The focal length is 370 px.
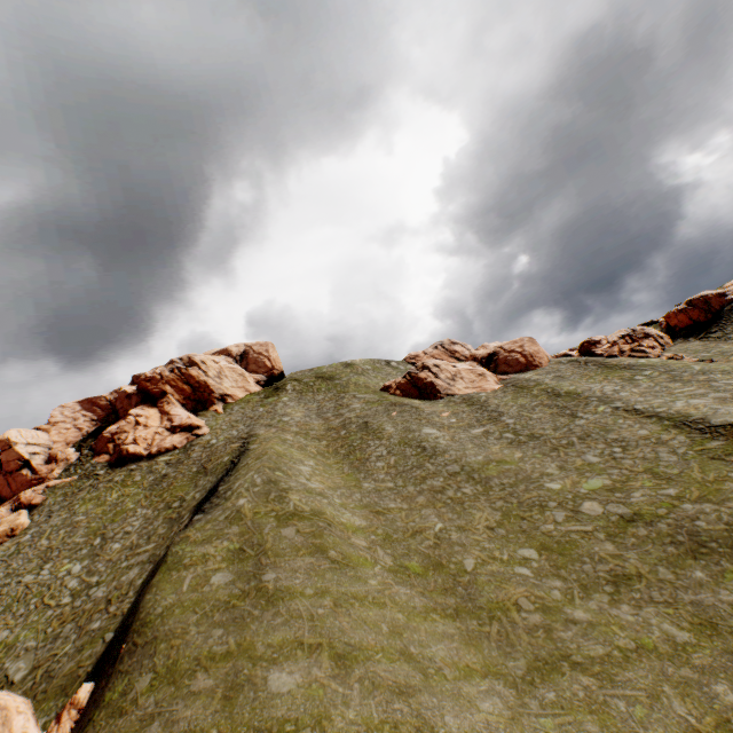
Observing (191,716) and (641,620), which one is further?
(641,620)

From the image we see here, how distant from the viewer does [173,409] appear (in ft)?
186

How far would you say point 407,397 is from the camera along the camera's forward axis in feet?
180

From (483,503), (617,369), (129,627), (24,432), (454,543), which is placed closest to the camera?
(129,627)

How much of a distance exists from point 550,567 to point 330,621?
12.1 m

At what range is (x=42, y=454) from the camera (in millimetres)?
52062

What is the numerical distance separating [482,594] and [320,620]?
837cm

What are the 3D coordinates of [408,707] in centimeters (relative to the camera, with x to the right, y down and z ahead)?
(143, 1169, 1258)

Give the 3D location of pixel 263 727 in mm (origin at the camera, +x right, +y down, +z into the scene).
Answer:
(-3334, 11754, 11922)

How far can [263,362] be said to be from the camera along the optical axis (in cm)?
7262

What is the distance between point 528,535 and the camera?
2247 centimetres

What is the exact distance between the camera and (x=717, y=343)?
47.7 m

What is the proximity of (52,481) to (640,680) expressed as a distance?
6142 centimetres

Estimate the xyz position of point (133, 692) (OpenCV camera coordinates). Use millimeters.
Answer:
(-9301, 13003, 14625)

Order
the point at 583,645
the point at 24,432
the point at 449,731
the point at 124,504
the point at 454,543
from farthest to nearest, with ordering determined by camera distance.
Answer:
the point at 24,432
the point at 124,504
the point at 454,543
the point at 583,645
the point at 449,731

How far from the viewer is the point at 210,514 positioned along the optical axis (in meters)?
26.1

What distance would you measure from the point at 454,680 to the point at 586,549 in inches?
436

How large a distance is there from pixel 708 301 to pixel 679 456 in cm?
4400

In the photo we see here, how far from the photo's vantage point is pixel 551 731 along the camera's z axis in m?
12.3

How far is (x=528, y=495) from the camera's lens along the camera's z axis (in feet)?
85.2

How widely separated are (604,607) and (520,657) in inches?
196

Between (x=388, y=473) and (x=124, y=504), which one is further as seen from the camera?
(x=124, y=504)

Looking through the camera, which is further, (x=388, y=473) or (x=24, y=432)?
(x=24, y=432)
